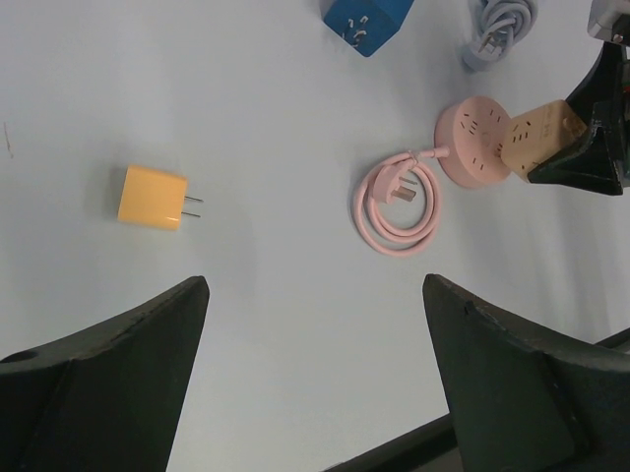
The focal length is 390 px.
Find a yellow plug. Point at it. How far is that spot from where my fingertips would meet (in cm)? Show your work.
Where the fingertips would meet: pixel (313, 284), depth ≈ 14.9 cm
Yellow plug: pixel (154, 194), depth ≈ 27.3 cm
Forward = object depth − fingertip depth = 27.3 − 14.9 = 12.4 cm
Right of the fingertips ≈ -11.5 cm
Down from the fingertips ≈ -5.0 cm
Distance = √(forward² + right² + down²) = √(12.4² + (-11.5)² + (-5.0)²) = 17.6 cm
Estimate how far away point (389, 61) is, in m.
0.41
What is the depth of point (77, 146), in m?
0.28
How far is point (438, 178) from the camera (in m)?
0.42
